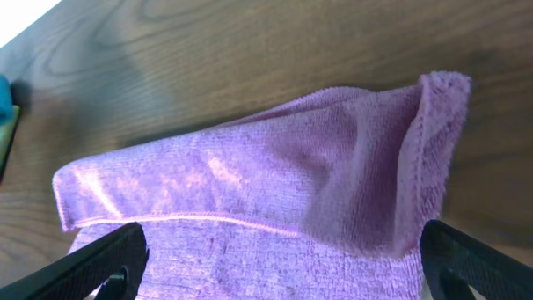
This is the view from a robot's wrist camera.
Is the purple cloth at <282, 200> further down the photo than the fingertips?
no
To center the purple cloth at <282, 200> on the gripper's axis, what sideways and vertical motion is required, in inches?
right 0.1in and down 0.9in
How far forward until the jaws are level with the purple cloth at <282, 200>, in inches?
2.3in
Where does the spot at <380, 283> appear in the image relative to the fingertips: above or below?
below
